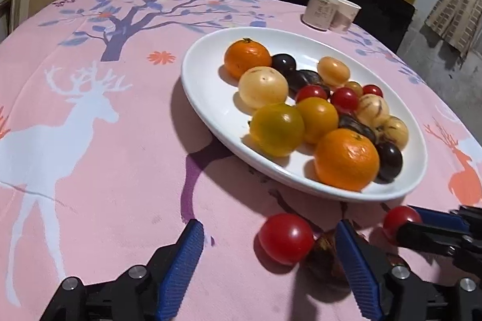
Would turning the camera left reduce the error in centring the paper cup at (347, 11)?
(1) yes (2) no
(2)
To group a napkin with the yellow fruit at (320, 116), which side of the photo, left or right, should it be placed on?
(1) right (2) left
(1)
